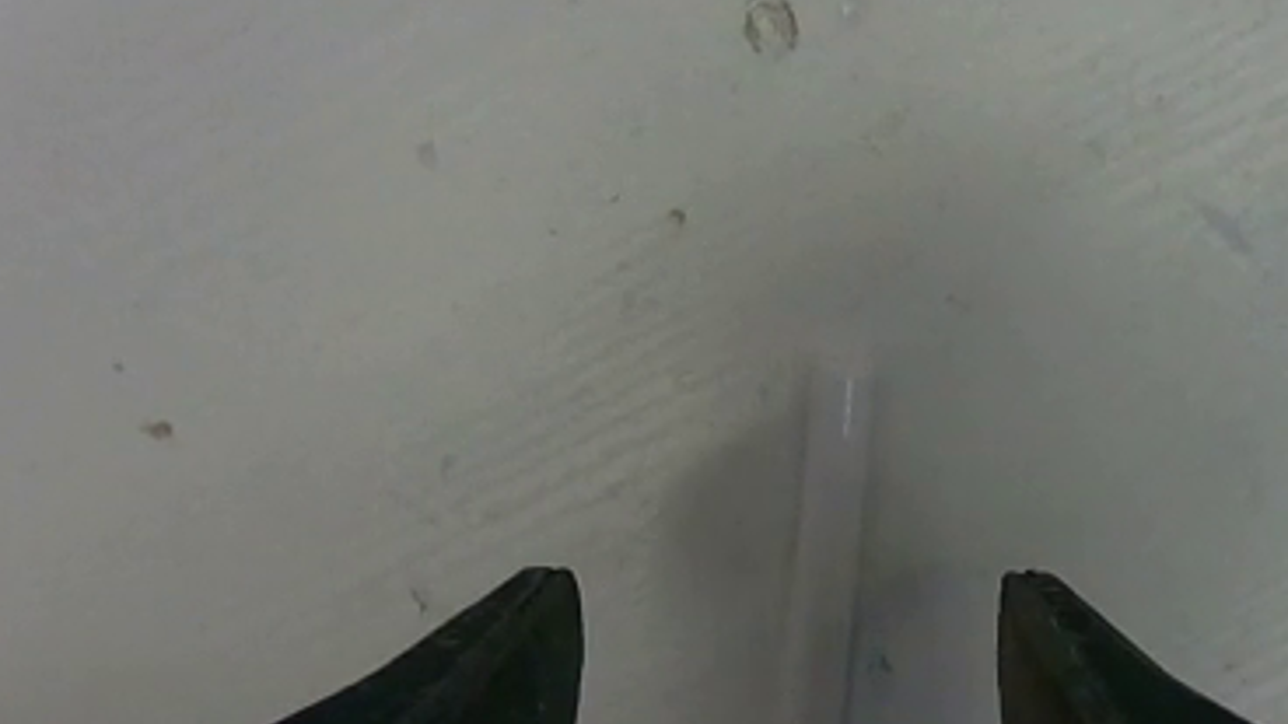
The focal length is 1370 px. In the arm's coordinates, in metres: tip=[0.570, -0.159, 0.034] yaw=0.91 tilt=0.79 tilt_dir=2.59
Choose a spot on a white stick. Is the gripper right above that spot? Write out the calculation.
White stick: pixel (831, 522)
Where the gripper would land: (814, 551)
Error right in the image: about 0.003 m
Error up in the image: about 0.003 m
Image right, in the arm's axes = (cos(yaw), sin(yaw)) = (cos(0.91), sin(0.91)) = (0.614, 0.790)
Image up, in the arm's axes = (-sin(yaw), cos(yaw)) = (-0.790, 0.614)
Move = error right * image right + error up * image up = 0.003 * (0.614, 0.790) + 0.003 * (-0.790, 0.614) = (-0.001, 0.004) m
Goal = tip + move = (0.570, -0.159) + (-0.001, 0.004) = (0.569, -0.155) m
Length of the move = sqrt((-0.001)^2 + 0.004^2) = 0.004 m
Lined up (within 0.02 m)? 0.004 < 0.02, so yes
